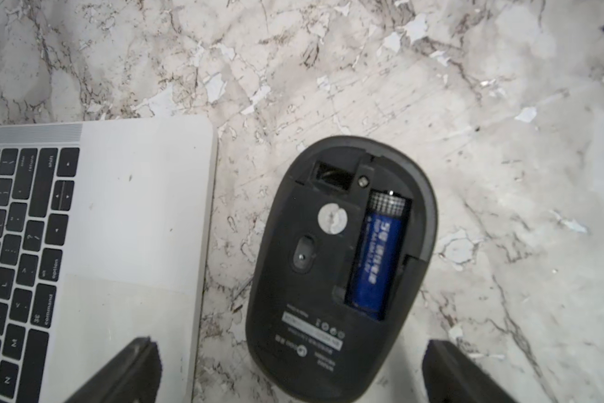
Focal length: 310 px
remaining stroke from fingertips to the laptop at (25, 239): 3.7 in
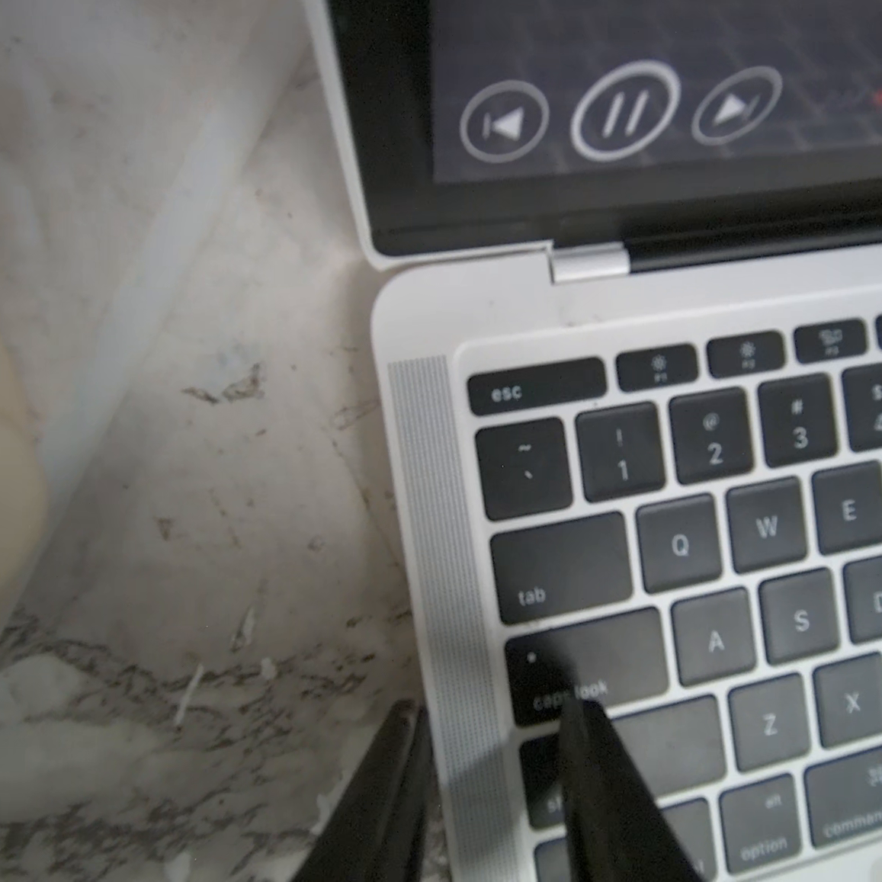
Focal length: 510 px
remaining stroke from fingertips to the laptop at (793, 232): 1.8 in
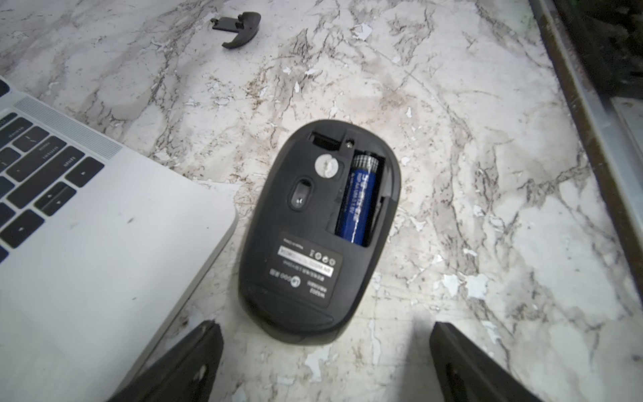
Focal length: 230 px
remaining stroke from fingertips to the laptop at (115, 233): 1.5 in
